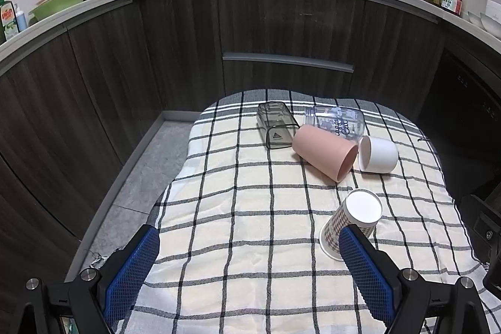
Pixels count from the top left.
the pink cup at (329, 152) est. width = 6.5 cm
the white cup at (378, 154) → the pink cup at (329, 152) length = 9.6 cm
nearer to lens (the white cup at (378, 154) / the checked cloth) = the checked cloth
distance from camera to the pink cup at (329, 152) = 36.3 cm
